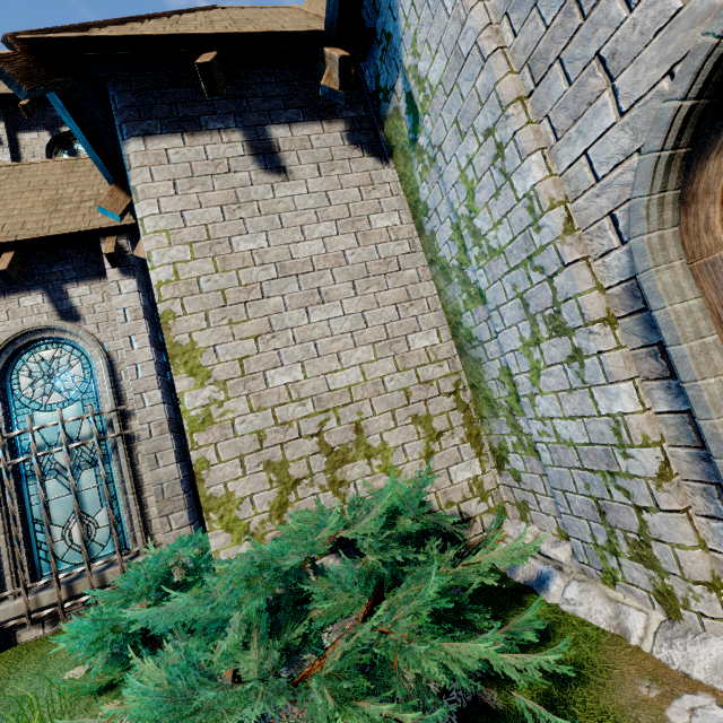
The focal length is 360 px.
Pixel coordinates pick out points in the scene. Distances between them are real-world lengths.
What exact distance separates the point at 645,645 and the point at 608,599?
1.15 ft

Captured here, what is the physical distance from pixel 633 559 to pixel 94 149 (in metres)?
6.72

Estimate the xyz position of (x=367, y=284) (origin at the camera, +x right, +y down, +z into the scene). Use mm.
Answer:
(71, -885, 4133)

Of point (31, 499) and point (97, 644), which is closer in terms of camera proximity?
point (97, 644)

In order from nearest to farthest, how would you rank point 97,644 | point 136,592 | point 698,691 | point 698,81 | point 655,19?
point 698,81 → point 655,19 → point 698,691 → point 97,644 → point 136,592

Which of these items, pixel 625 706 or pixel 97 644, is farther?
pixel 97 644

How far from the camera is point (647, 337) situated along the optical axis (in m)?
1.96

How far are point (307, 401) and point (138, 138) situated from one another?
3397 mm

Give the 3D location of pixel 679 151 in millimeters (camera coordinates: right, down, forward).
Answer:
(1393, -918, 1583)

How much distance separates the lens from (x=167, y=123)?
158 inches

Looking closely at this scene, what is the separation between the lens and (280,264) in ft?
13.0

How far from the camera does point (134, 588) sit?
12.2ft

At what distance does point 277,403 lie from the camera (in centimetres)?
368

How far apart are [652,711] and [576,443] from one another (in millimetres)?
1366

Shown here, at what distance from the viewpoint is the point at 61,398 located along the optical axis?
5.99 m

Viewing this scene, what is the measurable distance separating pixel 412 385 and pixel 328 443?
44.0 inches

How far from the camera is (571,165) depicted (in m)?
2.14

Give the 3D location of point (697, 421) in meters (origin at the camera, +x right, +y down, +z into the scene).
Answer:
(1.60, 0.29, 1.72)

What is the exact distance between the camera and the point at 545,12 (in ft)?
6.74

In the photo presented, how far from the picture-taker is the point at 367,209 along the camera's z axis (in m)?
4.32

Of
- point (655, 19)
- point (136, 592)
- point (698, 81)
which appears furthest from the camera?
point (136, 592)

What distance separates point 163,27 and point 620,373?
5880 mm

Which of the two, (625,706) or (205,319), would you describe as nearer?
(625,706)
